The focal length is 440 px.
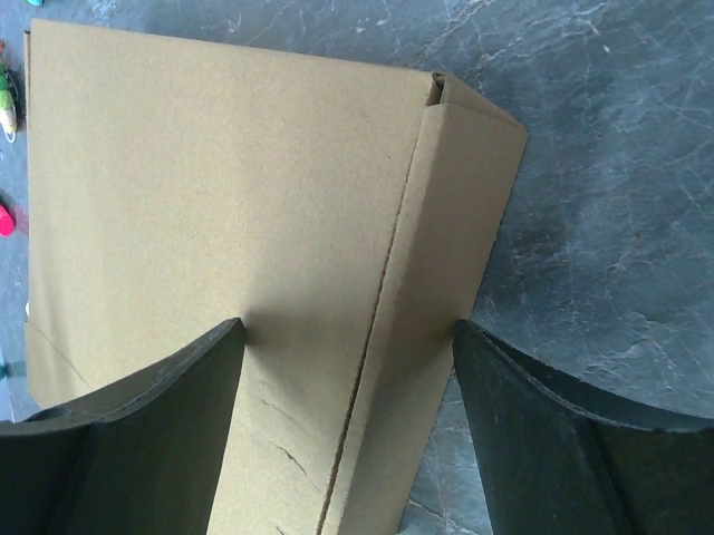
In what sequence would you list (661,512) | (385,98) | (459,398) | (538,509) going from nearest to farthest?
1. (661,512)
2. (538,509)
3. (385,98)
4. (459,398)

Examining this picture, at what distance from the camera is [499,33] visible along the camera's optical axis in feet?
0.465

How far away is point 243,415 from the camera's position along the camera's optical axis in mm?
151

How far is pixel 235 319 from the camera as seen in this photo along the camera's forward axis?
0.471 ft

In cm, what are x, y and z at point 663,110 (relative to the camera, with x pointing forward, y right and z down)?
(11.8, 8.4, -4.3)

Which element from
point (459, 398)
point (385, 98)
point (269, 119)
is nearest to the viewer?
point (385, 98)

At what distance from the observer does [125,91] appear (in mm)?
174

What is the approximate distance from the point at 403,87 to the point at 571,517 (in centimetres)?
9.2

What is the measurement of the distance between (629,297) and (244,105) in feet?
0.421

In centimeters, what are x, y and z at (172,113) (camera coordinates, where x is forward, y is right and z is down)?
(15.5, -6.5, -5.6)

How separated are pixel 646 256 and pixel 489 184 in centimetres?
4.9

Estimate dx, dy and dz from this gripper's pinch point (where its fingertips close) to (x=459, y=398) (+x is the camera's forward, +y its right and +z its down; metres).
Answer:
(0.019, 0.042, 0.029)

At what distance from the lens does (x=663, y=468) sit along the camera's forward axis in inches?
2.01

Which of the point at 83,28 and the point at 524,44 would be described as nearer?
the point at 524,44

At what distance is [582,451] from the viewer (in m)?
0.067

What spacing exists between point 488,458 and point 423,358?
1.34 inches

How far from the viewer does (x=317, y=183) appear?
11.7cm

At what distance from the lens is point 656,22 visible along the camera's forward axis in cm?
11.6

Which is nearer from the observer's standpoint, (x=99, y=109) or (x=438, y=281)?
(x=438, y=281)

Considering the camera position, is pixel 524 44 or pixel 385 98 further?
pixel 524 44

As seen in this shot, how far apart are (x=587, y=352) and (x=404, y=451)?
7.1 centimetres

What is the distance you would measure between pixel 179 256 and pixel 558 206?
0.441ft

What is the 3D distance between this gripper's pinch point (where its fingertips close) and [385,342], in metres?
0.039

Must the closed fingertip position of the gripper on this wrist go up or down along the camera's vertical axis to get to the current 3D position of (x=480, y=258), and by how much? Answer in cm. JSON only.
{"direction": "up", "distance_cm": 2.4}

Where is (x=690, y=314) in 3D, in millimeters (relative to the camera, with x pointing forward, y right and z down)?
(120, 93, 13)

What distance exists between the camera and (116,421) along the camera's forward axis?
6.9 centimetres

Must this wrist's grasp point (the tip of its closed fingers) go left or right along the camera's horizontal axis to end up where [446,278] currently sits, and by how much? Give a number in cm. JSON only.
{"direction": "right", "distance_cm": 2.9}
